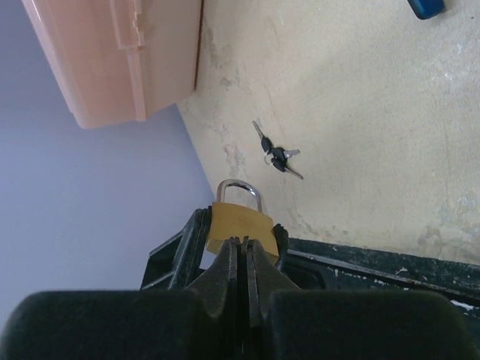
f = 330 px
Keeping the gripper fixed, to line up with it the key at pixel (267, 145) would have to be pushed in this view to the left.
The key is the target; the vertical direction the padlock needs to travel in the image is up.
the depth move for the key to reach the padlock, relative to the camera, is closer
